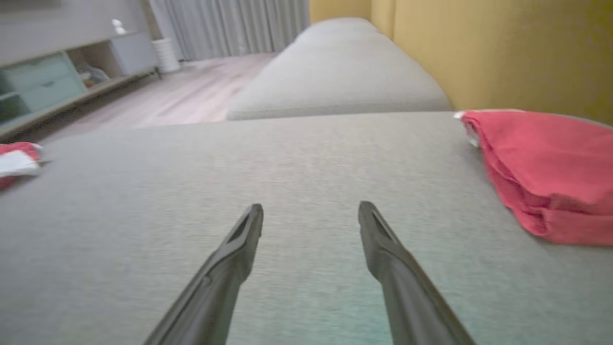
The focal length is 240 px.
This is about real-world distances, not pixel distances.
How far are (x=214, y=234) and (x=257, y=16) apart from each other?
151.78 inches

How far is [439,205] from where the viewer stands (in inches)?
7.80

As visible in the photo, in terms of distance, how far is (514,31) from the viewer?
390 mm

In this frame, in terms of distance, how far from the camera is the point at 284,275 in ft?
0.54

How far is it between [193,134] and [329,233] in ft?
0.97

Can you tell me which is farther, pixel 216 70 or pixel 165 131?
pixel 216 70

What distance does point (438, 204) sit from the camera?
0.653 feet

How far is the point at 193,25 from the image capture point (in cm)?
328.7

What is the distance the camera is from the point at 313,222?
0.644 feet

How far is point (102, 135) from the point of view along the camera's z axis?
17.08 inches

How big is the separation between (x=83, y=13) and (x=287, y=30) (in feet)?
7.30

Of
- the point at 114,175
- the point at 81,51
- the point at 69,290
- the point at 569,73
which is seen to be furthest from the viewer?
the point at 81,51

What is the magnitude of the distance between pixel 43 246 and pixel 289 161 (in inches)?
9.97

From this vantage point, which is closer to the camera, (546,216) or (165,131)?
(546,216)

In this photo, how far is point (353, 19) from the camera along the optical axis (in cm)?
200.4

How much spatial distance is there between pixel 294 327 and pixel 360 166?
0.17m

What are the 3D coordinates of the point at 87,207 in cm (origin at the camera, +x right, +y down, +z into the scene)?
(-23.7, 1.7, 24.8)

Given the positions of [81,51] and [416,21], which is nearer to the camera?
[416,21]

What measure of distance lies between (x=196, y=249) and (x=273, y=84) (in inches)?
22.49

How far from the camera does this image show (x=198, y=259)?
0.597 ft

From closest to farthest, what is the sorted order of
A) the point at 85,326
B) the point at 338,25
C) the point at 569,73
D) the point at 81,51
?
1. the point at 85,326
2. the point at 569,73
3. the point at 338,25
4. the point at 81,51

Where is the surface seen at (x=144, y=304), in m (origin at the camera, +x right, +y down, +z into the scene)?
(-0.114, 0.079, 0.163)

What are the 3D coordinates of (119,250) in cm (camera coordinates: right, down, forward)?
(-15.9, 5.0, 19.8)
